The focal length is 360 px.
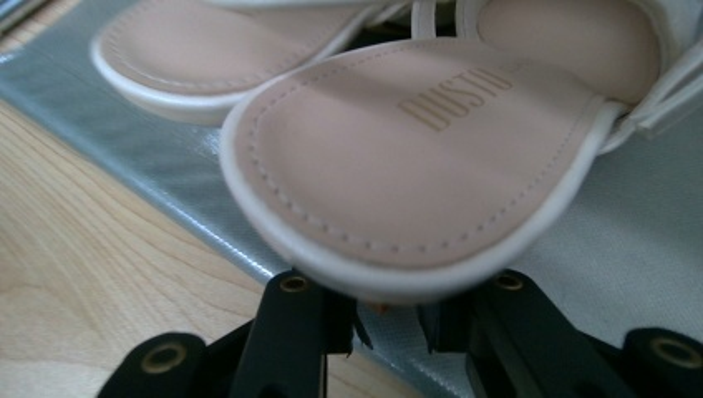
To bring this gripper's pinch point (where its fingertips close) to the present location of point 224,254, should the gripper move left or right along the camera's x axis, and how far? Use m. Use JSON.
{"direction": "left", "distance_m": 0.055}

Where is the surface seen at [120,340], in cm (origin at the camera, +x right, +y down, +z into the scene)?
(-7.9, 4.9, 12.2)

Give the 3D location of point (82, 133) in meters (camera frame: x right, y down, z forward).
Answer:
(-0.114, -0.028, 0.151)

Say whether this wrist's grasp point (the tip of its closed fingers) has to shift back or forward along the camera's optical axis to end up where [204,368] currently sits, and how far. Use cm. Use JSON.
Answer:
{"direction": "back", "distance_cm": 5.5}

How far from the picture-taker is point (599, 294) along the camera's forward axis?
11.9 centimetres

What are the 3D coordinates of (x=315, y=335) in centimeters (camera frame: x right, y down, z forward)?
(-0.6, 2.2, 5.9)

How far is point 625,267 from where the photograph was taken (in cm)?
12.2

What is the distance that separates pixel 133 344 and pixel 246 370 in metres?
0.095

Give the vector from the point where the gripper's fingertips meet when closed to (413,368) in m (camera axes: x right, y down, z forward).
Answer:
(0.011, 0.047, 0.000)

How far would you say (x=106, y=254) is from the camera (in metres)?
0.135

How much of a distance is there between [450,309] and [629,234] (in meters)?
0.096

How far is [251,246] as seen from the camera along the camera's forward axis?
13.1 centimetres

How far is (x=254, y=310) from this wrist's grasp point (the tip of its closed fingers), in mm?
54

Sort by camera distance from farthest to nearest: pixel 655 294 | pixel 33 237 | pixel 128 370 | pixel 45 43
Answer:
1. pixel 45 43
2. pixel 33 237
3. pixel 655 294
4. pixel 128 370

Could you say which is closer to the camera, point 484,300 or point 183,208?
point 484,300

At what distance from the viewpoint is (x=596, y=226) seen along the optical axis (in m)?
0.129

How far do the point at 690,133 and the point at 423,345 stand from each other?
0.445 ft

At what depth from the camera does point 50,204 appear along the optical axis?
0.146 metres

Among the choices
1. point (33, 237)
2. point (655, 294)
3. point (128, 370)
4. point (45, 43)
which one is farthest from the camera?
point (45, 43)

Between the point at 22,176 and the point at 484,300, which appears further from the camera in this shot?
the point at 22,176

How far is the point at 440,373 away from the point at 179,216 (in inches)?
4.25

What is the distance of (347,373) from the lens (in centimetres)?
11.5

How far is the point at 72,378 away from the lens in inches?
4.65

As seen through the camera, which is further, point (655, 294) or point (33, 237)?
point (33, 237)

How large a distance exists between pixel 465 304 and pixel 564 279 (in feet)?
0.230

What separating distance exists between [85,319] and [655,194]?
21.1 centimetres

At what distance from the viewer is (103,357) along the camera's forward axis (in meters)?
0.120
